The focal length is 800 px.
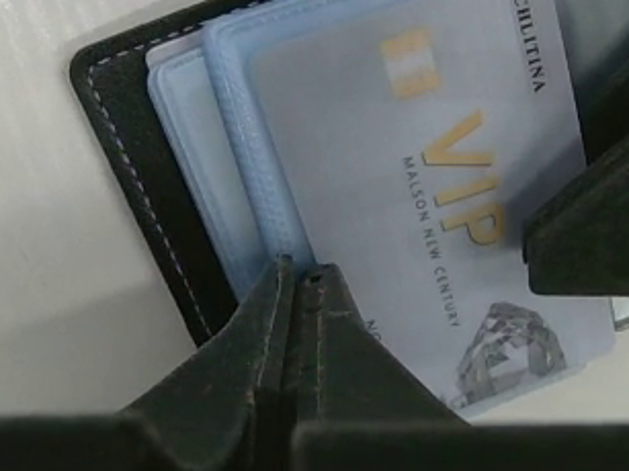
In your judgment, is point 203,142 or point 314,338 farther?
point 203,142

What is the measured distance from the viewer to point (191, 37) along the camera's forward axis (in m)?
0.140

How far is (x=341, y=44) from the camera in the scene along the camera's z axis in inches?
5.41

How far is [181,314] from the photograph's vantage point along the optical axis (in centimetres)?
15.6

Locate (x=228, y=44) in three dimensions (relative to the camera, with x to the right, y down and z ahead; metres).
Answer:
(-0.015, -0.033, 0.135)

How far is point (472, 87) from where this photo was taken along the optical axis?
0.143 m

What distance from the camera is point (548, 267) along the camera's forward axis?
14.2 centimetres

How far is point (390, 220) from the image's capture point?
0.492 feet

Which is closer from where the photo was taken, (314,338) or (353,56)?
(314,338)

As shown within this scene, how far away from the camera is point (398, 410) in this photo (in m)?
0.080

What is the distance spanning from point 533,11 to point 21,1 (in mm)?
89

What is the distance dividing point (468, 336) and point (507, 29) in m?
0.061

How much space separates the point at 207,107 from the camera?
0.140 metres

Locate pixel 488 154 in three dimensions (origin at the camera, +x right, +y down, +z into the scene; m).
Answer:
(0.032, -0.015, 0.148)

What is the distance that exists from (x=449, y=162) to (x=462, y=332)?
3.6 centimetres

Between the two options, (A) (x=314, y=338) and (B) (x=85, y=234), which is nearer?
(A) (x=314, y=338)

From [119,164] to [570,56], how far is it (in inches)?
3.48

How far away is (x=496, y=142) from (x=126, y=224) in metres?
0.070

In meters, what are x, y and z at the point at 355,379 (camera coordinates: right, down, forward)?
(0.005, 0.016, 0.089)

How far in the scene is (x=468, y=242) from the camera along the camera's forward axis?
154 mm
